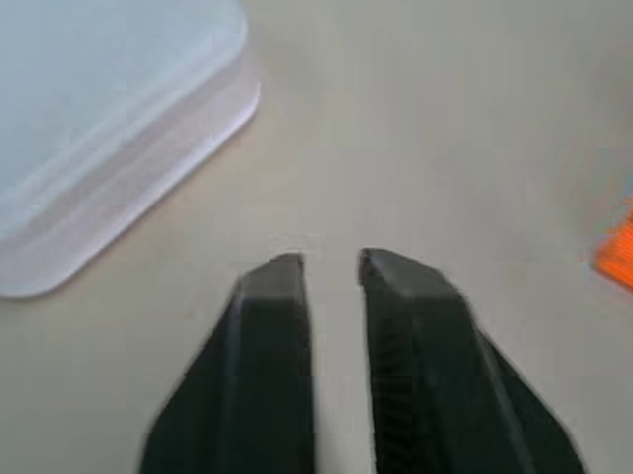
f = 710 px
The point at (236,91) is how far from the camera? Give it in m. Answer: roughly 0.154 m
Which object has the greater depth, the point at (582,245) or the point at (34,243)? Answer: the point at (582,245)
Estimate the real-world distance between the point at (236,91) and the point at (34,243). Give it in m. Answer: roughly 0.054 m
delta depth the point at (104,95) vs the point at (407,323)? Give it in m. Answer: roughly 0.063 m
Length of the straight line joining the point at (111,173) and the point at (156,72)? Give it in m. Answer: roughly 0.022 m
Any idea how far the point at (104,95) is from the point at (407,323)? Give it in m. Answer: roughly 0.089 m
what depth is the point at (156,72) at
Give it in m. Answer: roughly 0.137 m
